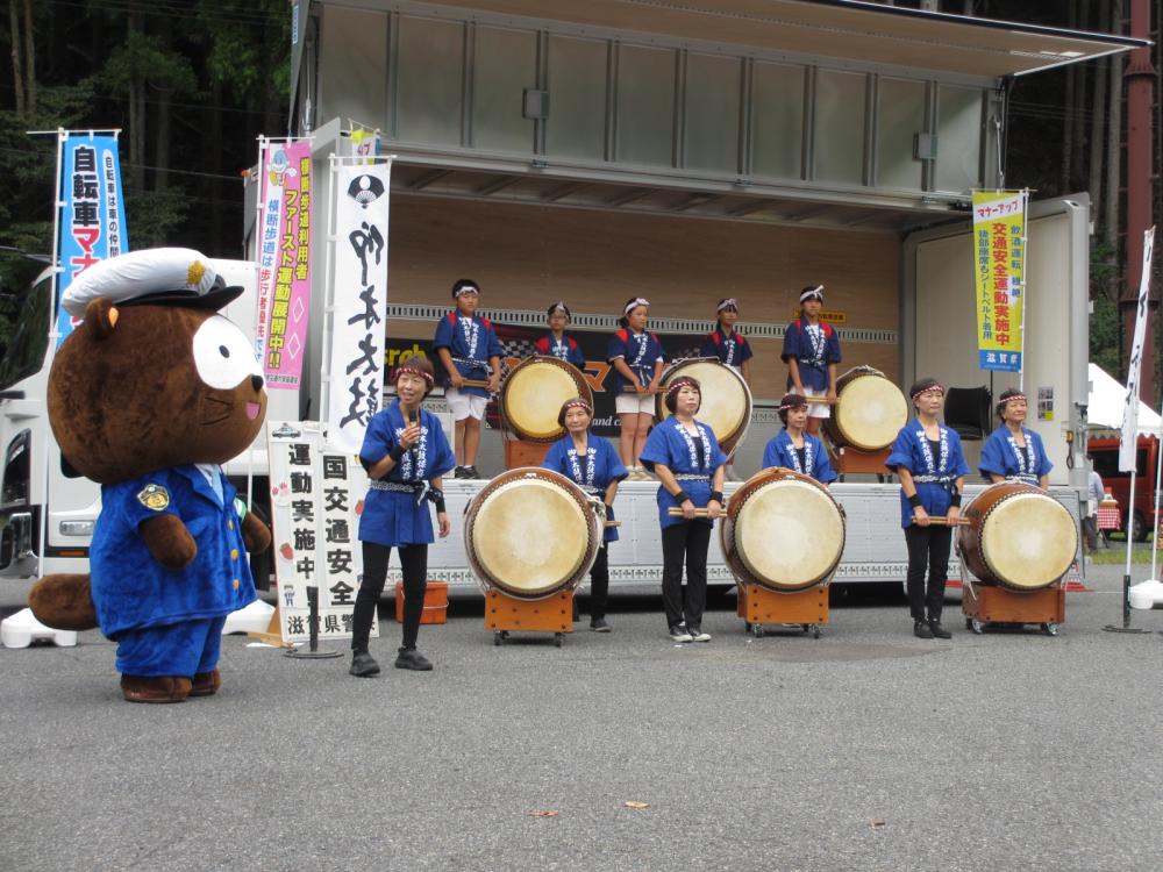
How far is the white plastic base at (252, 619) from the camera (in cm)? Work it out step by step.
Endpoints: (226, 618), (272, 616)
Physical size ≈ 30.5 cm
Apparent size = sqrt((272 - 226)^2 + (618 - 616)^2) = 46 px
Focal length ≈ 1420 px
Depth = focal length * physical size / apparent size = 1420 * 30.5 / 46 = 941.5 cm
